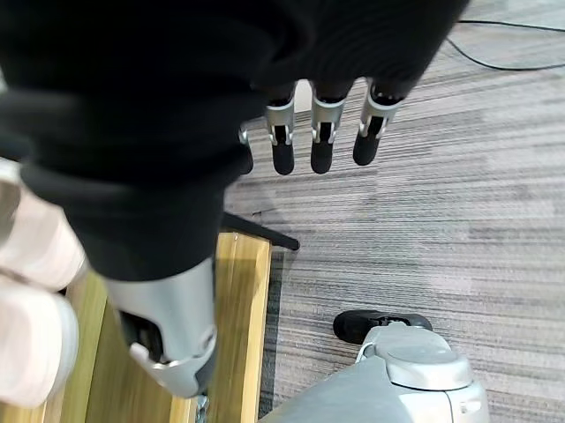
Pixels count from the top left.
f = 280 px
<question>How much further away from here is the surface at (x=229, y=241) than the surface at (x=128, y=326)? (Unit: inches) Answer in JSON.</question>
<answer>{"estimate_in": 21.2}</answer>
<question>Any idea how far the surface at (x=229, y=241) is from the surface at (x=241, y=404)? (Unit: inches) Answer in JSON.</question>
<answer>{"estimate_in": 12.0}</answer>
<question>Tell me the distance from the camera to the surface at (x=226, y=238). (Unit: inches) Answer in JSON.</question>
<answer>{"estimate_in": 23.8}</answer>
